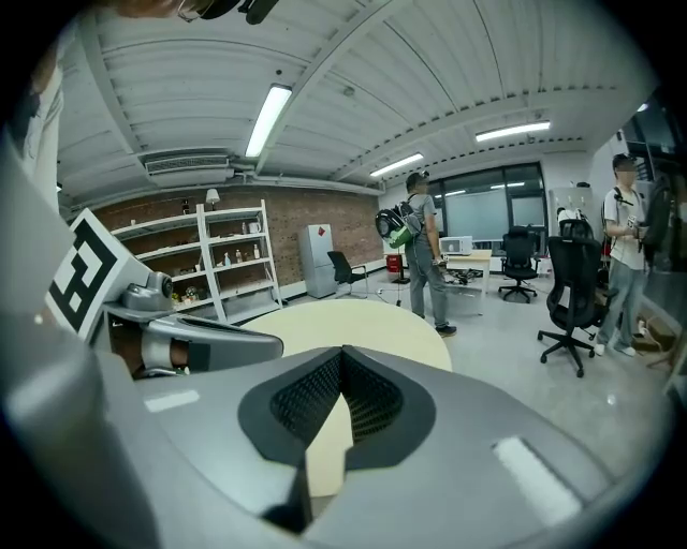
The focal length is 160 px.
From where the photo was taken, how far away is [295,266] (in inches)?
137.39

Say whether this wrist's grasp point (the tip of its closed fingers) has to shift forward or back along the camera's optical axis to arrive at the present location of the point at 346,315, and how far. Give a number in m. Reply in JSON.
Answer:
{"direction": "forward", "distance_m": 0.712}

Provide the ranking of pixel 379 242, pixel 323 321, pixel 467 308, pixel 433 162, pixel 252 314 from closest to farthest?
pixel 323 321 → pixel 467 308 → pixel 252 314 → pixel 433 162 → pixel 379 242

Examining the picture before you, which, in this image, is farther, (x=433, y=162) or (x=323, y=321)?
(x=433, y=162)

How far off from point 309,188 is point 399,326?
3786 mm

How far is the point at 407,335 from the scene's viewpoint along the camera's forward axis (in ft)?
1.907

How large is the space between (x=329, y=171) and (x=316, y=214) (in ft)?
3.724

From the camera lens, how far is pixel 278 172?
3.114m

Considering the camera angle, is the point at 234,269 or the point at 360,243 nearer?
the point at 234,269

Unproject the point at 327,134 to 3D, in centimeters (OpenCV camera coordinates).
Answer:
(-26.0, -212.2, 214.9)

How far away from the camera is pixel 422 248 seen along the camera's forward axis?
4.874 feet

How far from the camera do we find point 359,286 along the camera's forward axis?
3773 mm

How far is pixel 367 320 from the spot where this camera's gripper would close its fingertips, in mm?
679

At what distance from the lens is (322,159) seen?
9.687ft

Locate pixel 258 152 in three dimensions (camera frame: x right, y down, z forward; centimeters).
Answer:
(-112.8, -151.0, 171.7)

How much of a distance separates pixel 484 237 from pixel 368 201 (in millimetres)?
3476

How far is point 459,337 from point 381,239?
168.62 inches

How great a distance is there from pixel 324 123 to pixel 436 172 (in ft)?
10.511

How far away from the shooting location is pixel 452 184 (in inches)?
143.30

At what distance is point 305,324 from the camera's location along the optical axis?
773mm

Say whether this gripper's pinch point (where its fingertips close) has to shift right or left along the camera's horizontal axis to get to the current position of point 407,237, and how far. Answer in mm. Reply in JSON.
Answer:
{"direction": "right", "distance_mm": 605}

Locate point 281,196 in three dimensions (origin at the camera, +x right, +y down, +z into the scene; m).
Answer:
(-1.339, -1.526, 3.193)

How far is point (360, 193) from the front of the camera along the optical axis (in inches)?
183.74

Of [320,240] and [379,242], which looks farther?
[379,242]

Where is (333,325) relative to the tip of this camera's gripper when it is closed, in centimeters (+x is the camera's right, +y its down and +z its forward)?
(-4.5, 21.7, 62.9)

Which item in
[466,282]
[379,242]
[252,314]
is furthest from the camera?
[379,242]

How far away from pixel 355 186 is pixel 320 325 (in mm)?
3998
